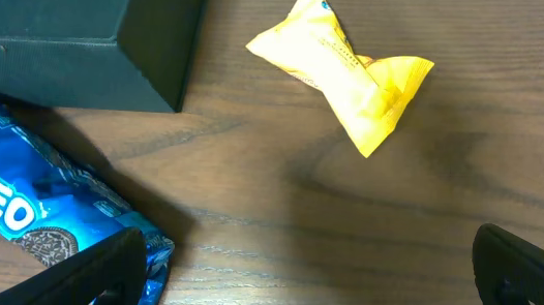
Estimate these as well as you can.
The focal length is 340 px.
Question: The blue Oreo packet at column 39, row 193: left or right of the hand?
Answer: left

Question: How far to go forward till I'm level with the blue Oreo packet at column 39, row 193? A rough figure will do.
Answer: approx. 7 cm

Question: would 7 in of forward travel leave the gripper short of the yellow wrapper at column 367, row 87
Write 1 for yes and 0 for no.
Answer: 0

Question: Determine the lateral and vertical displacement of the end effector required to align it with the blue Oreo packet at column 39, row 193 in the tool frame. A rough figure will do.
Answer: left: 13 cm, then down: 3 cm

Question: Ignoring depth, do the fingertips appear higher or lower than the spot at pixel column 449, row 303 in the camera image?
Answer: higher

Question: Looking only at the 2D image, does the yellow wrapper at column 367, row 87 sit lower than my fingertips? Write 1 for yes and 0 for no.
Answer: 0

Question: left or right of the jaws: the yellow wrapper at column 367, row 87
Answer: right

